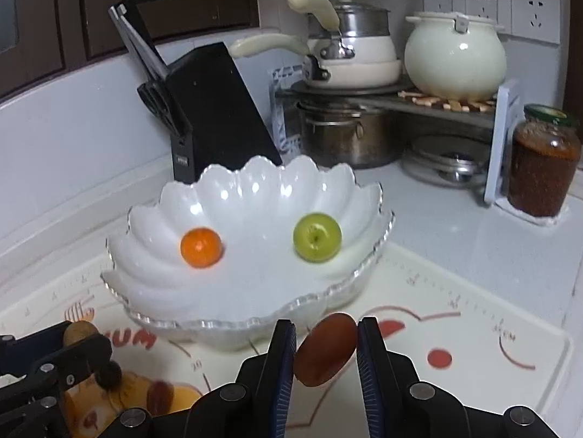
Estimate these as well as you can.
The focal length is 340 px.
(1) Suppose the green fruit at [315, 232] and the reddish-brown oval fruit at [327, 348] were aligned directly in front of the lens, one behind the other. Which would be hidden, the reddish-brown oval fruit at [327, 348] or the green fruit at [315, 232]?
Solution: the green fruit
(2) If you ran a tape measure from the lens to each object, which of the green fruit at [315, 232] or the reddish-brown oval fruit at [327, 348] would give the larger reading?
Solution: the green fruit
